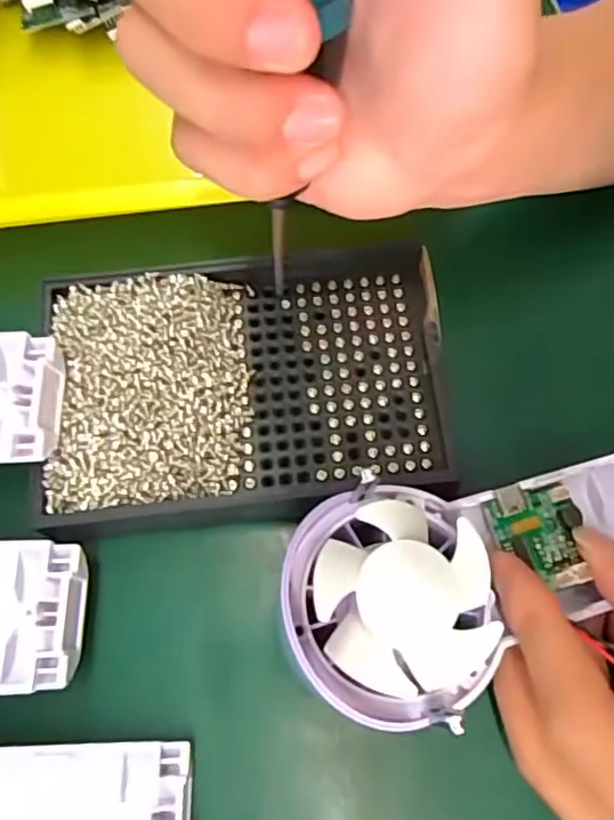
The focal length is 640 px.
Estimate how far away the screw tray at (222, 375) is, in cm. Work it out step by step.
Endpoints: (35, 487), (450, 446)
Real span ~ 14.2 cm
Span in pixels = sqrt((450 - 35)**2 + (487 - 446)**2) = 417 px
Distance from the camera = focal length * real span / span in pixels = 640 * 14.2 / 417 = 21.8 cm
